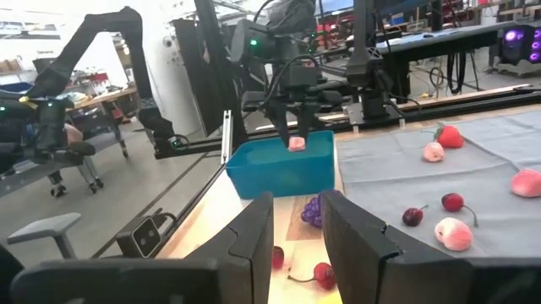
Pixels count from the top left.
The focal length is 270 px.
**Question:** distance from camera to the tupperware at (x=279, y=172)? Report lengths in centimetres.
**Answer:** 44.4 cm.

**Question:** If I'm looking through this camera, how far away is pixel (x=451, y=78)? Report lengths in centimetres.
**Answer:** 137.7 cm.

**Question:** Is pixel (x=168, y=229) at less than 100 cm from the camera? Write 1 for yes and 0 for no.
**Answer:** 1

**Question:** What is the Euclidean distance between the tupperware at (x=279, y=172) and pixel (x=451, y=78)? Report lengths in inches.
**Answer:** 53.6 in.

